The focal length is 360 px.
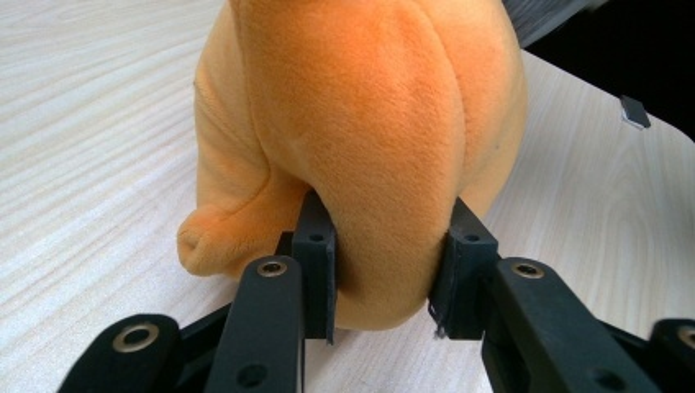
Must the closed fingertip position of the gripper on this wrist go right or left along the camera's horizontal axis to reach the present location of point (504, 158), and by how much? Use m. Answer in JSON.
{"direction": "right", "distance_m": 0.040}

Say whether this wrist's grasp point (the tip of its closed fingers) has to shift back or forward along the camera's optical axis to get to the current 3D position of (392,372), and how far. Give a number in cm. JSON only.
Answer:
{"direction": "forward", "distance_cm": 2.5}

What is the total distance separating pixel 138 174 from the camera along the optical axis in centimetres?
16.8

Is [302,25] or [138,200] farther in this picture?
[138,200]

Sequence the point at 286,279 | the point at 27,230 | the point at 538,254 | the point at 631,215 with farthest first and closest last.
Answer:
the point at 631,215 > the point at 538,254 > the point at 27,230 > the point at 286,279

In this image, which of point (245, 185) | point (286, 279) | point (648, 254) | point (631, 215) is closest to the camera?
point (286, 279)

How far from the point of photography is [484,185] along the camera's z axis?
113 mm

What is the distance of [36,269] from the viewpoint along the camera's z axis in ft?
0.431

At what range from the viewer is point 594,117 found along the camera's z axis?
319 millimetres

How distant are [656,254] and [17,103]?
37.0 cm

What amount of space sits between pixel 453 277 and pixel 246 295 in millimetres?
43

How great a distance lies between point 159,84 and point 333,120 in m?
0.182

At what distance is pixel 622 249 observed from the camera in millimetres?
216

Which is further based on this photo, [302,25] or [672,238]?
[672,238]

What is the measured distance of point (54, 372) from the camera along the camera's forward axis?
0.372 ft

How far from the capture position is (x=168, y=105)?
20.1cm

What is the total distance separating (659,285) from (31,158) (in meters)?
0.333

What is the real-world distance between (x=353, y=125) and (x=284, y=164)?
25 mm

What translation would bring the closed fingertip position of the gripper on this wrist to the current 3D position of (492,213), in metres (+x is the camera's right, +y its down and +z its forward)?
(0.076, 0.003, 0.095)

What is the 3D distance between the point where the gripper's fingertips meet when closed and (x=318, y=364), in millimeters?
63

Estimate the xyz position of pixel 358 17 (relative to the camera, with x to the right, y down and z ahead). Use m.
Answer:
(0.002, -0.036, 0.071)

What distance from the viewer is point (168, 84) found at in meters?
0.212

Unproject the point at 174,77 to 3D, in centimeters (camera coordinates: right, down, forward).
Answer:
(-10.7, -7.3, 21.8)

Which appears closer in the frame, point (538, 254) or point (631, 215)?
point (538, 254)

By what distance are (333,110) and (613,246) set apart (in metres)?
0.223

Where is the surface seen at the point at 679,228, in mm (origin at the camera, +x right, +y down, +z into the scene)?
(228, 22, 243)

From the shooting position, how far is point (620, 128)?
317 millimetres
